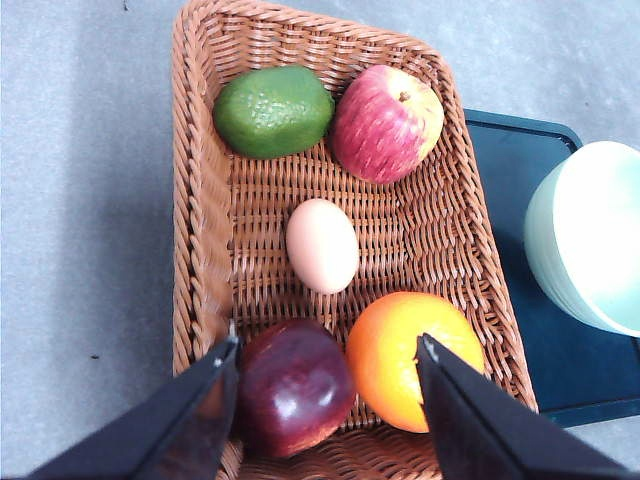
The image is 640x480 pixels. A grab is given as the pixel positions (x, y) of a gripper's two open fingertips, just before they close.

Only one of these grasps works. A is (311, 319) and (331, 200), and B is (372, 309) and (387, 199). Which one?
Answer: A

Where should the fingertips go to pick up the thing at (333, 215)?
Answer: [[296, 195], [344, 312]]

